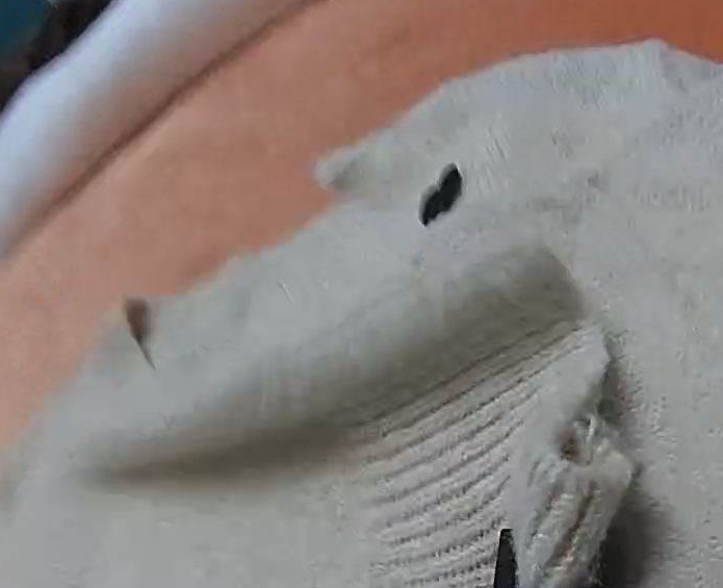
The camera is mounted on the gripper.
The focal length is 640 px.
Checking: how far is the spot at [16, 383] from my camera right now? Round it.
~49 cm.
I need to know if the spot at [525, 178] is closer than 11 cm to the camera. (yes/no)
No.
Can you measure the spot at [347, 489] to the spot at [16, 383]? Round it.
~45 cm.
